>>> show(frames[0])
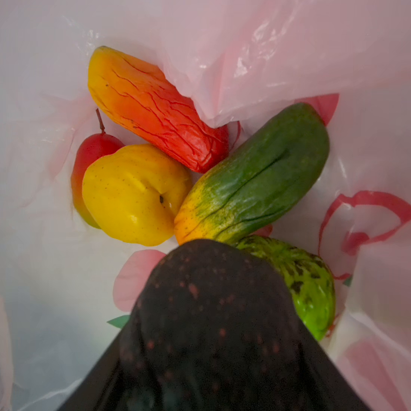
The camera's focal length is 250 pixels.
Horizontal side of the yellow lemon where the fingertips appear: right
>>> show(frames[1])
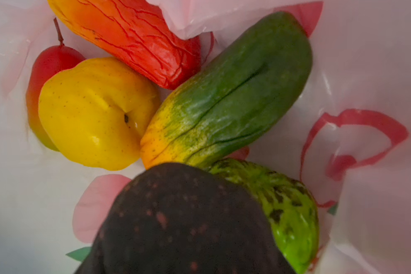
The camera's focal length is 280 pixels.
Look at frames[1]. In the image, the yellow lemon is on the left.
